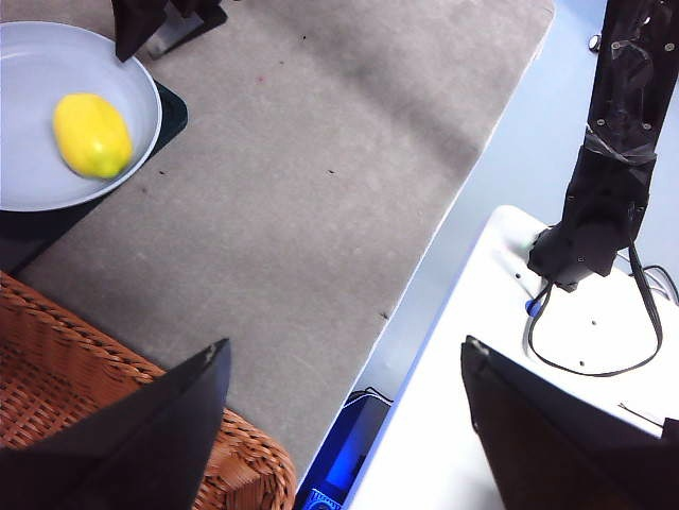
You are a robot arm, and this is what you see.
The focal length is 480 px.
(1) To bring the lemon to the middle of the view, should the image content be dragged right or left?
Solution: right
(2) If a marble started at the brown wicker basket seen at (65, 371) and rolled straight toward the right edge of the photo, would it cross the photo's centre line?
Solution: yes
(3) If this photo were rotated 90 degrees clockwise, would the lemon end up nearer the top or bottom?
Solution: top
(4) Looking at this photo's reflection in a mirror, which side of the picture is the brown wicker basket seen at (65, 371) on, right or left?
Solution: right
